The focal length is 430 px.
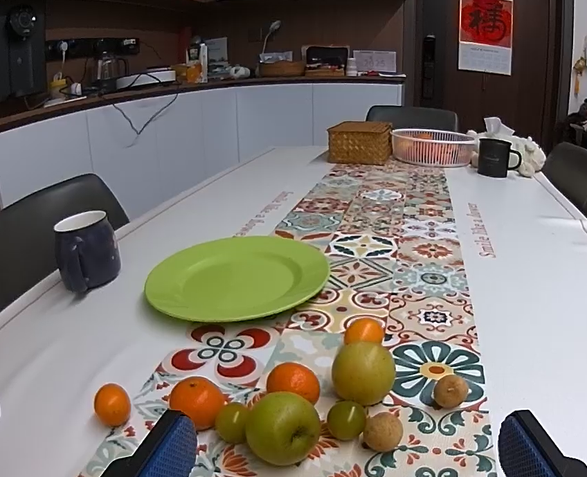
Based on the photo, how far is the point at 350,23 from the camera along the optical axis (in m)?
2.228

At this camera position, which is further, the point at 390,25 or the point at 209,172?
the point at 390,25

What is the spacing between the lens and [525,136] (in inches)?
91.33

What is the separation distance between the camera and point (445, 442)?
0.866ft

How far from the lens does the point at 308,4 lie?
2.242 m

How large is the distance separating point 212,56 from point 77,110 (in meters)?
1.523

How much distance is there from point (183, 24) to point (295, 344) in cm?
252.4

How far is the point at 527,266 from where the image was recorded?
526mm

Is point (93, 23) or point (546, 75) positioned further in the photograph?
point (546, 75)

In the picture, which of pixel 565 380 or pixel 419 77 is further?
pixel 419 77

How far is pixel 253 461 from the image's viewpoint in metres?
0.261

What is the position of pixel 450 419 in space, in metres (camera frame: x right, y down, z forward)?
(0.116, 0.134, 0.284)

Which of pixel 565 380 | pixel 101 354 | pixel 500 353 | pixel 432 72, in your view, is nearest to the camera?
pixel 565 380

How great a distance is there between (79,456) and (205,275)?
293mm

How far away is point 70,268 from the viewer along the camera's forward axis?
18.74 inches

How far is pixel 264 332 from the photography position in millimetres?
413

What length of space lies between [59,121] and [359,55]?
1693 mm

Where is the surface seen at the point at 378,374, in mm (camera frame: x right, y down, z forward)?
(60, 98, 292)

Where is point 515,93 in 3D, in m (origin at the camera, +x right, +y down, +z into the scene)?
(1.306, -0.930, 2.247)

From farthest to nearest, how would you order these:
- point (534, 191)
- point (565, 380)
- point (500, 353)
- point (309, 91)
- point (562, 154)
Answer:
point (309, 91)
point (562, 154)
point (534, 191)
point (500, 353)
point (565, 380)

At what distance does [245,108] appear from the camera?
7.483ft

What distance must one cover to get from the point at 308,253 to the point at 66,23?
66.84 inches

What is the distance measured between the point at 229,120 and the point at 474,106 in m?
1.443
